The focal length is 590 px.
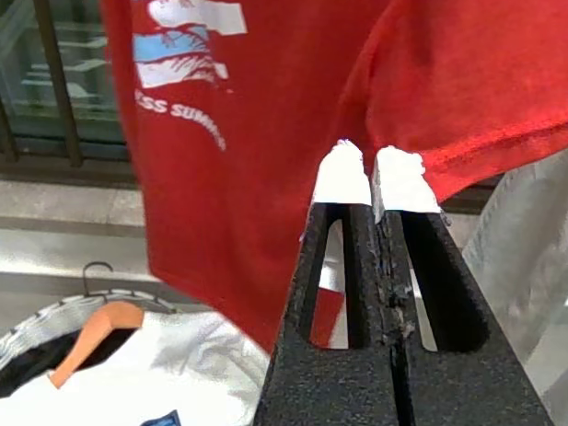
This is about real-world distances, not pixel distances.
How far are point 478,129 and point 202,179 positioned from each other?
0.945 feet

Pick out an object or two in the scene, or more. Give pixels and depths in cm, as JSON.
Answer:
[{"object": "white T-shirt", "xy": [93, 417], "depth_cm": 87.1}]

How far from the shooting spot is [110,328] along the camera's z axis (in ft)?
3.14

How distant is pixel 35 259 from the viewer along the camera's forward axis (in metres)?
1.32

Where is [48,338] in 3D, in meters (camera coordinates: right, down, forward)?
(-0.383, 0.204, 0.999)

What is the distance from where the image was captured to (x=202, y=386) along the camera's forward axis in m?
0.84

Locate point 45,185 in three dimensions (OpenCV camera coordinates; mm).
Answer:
(-493, -58, 1263)

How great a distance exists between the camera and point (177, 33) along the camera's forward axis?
422mm

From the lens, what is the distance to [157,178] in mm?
517

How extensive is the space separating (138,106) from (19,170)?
0.88m

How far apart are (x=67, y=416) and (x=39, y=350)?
150mm

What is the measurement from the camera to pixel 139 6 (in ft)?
1.39

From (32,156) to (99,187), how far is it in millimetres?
157

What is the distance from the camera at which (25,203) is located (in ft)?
4.03

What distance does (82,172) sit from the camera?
124.7cm
